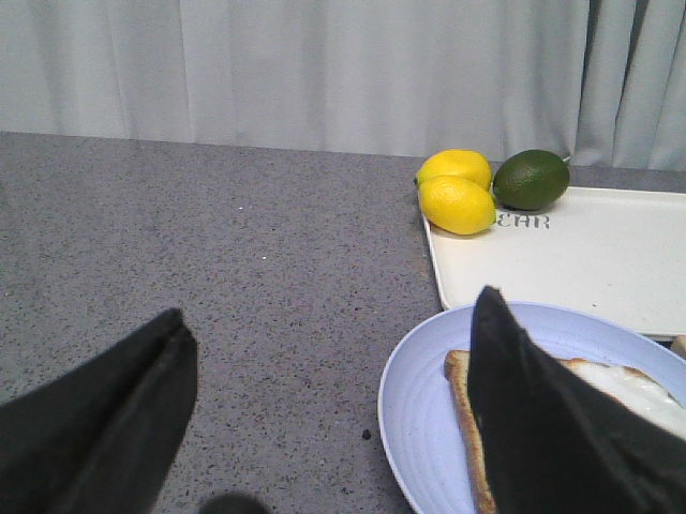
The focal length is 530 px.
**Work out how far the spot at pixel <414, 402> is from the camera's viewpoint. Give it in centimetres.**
34.4cm

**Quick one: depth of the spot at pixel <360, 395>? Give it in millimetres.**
355mm

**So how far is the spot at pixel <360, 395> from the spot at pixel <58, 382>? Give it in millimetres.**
298mm

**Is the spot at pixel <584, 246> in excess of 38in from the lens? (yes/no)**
No

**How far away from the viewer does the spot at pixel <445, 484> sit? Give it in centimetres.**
29.9cm

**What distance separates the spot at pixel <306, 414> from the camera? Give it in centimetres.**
33.9cm

